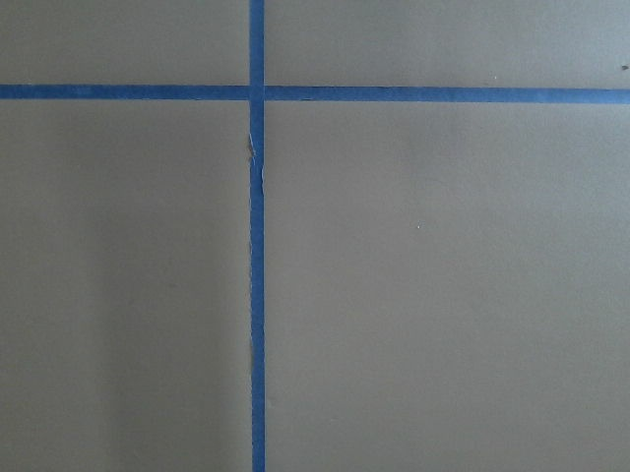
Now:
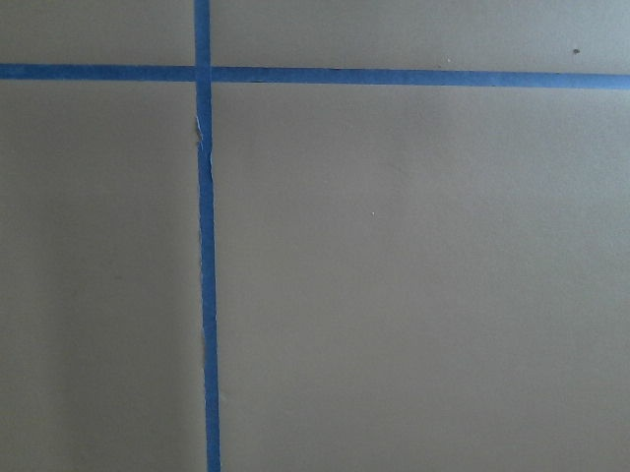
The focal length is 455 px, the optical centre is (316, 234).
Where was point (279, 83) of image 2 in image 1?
[328, 101]
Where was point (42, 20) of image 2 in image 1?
[108, 43]
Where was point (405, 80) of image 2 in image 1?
[451, 97]
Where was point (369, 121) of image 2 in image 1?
[416, 137]
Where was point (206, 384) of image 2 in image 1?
[253, 391]
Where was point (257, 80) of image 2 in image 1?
[308, 98]
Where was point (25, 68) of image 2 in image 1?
[91, 88]
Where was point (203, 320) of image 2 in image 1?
[251, 328]
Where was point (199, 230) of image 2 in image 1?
[249, 242]
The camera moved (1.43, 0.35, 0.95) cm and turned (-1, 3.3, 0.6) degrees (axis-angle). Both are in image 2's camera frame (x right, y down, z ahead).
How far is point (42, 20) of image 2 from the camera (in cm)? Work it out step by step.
Same point in image 1: (108, 43)
Lens distortion: small
With the camera's turn undone = (108, 43) rotated by (1, -3.3, -0.6) degrees = (72, 30)
Disparity in x = 72 − 42 = 30 px
Pixels from centre = 72 − 316 = -244 px
Depth = (focal length × move right − pixels from centre × move ahead) / disparity = (455 × 1.43 − (-244) × 0.95) / 30 = (650.65 − (-231.8)) / 30 = 882.45 / 30 = 29.4 cm
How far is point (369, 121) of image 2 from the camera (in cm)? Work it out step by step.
Same point in image 1: (416, 137)
Lens distortion: small
With the camera's turn undone = (416, 137) rotated by (1, -3.3, -0.6) degrees = (388, 129)
Disparity in x = 388 − 369 = 19 px
Pixels from centre = 388 − 316 = 72 px
Depth = (focal length × move right − pixels from centre × move ahead) / disparity = (455 × 1.43 − 72 × 0.95) / 19 = (650.65 − 68.4) / 19 = 582.25 / 19 = 30.6 cm
